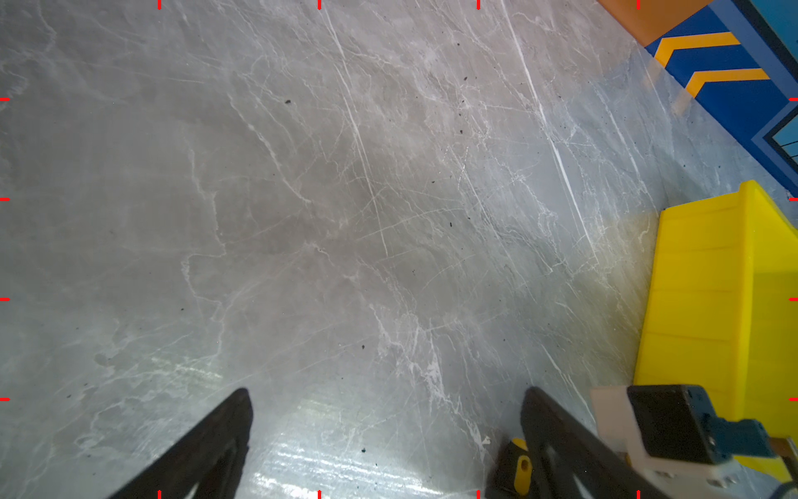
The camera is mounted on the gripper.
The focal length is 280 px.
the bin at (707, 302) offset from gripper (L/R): 30.4 centimetres right
